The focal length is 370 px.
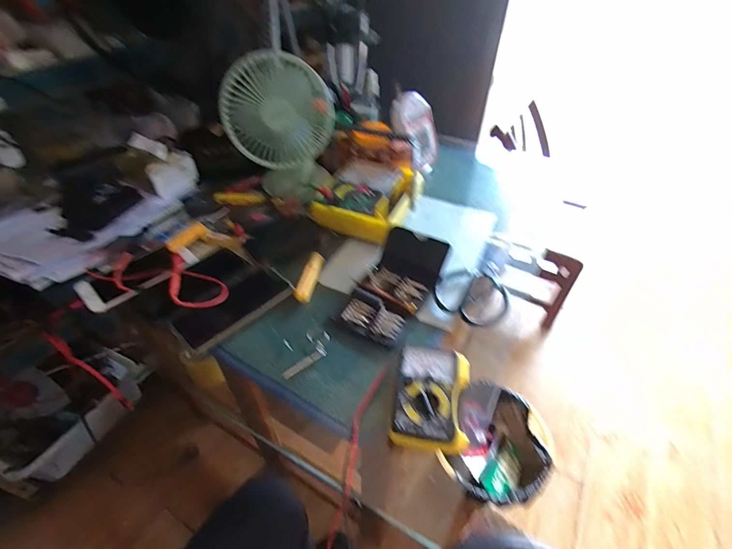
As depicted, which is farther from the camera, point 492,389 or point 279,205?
point 492,389

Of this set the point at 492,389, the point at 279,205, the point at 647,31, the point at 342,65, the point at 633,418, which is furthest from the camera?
the point at 647,31

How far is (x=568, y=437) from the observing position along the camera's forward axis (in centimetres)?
110.2

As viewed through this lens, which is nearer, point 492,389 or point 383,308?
point 383,308

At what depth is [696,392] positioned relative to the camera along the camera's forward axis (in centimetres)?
111.7

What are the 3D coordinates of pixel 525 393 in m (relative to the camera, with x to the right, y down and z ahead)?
(0.530, 0.394, 1.243)

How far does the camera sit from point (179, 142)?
31.29 inches

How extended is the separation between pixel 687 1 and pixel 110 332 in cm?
235.3

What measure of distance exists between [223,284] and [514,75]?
1.417 m

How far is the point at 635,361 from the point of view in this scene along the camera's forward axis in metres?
1.208

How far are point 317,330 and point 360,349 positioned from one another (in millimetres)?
63

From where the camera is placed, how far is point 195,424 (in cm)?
105.4

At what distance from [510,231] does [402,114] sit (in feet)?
2.551

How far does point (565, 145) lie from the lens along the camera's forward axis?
169.6 cm

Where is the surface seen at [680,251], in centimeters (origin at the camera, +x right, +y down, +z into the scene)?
(138.4, -10.1, 164.9)

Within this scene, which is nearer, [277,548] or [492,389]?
[277,548]

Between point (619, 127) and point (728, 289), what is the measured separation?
0.819 metres

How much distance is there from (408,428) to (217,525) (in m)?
0.327

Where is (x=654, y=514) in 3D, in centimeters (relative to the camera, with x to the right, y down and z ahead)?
(74.5, 62.0, 96.8)

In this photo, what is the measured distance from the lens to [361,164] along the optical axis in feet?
2.447

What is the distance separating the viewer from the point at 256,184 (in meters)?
0.758

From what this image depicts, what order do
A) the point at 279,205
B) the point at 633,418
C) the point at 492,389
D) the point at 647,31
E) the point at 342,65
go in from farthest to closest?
the point at 647,31, the point at 633,418, the point at 492,389, the point at 342,65, the point at 279,205

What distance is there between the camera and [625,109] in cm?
168.5
